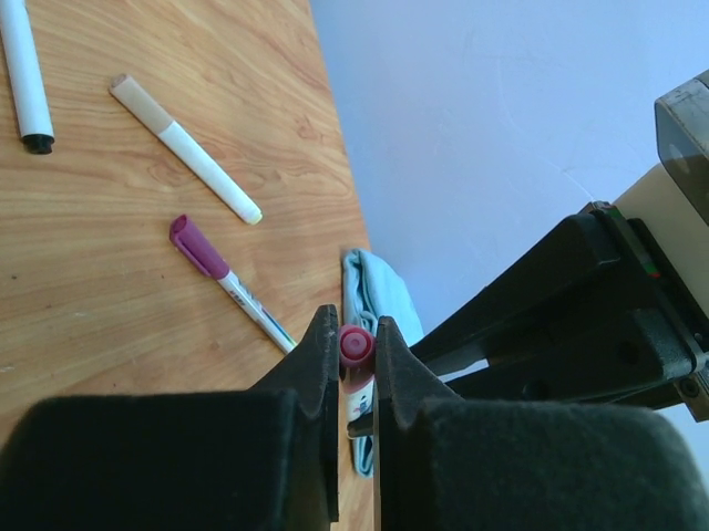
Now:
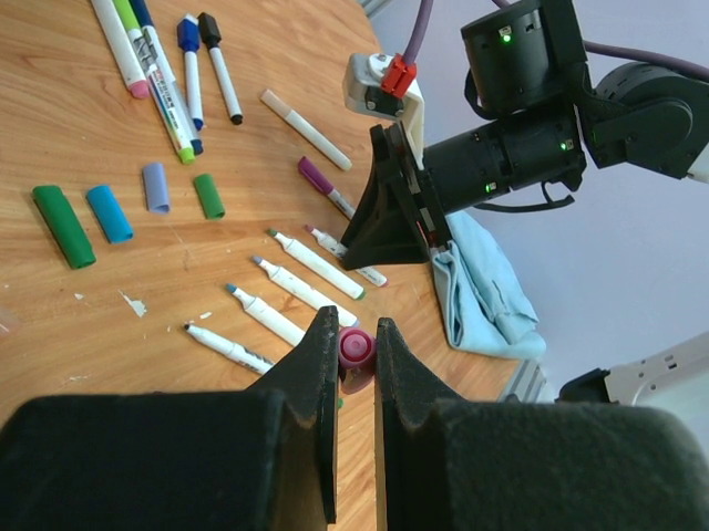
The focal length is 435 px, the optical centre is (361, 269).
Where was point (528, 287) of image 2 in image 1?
hidden
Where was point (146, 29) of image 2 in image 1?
out of view
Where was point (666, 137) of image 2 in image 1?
moved
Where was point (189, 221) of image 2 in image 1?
out of view
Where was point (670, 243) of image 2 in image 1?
hidden
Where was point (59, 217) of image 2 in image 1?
out of view
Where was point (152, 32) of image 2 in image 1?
out of view
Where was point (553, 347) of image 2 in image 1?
hidden
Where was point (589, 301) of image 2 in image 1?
hidden
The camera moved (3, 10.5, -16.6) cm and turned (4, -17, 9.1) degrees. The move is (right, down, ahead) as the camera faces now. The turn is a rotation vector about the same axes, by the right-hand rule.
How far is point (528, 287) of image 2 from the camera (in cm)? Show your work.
Match in image 1: hidden, so can't triangulate
Depth by eye ≈ 79.1 cm
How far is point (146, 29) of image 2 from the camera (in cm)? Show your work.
Match in image 1: out of view, so can't triangulate
Depth by eye ≈ 30.5 cm
